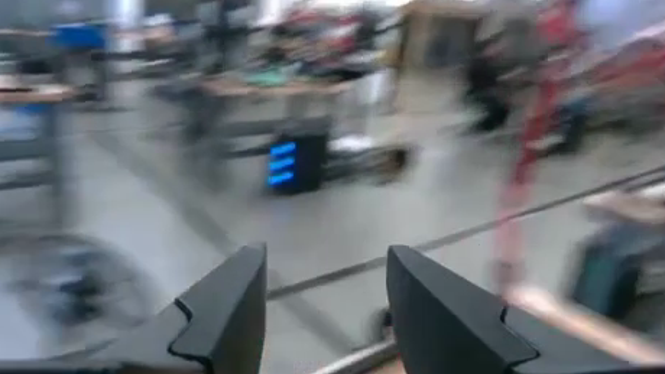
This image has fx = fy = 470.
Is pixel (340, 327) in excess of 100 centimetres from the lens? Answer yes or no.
yes

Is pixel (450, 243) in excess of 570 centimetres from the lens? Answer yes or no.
no

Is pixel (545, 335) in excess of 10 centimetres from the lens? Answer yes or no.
no

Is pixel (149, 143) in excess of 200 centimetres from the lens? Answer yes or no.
yes

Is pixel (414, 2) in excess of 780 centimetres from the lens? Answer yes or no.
no

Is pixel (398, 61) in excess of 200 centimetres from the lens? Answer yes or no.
yes

